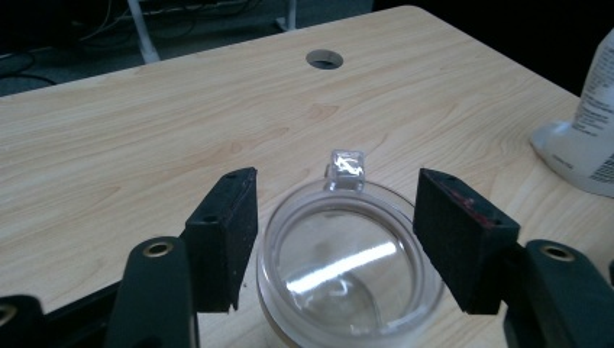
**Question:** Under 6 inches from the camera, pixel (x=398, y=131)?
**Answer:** No

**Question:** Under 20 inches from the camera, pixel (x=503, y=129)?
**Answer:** Yes

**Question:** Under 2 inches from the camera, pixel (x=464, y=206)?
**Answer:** No

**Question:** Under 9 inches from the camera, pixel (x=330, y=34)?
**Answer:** No

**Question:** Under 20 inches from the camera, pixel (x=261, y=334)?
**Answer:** Yes

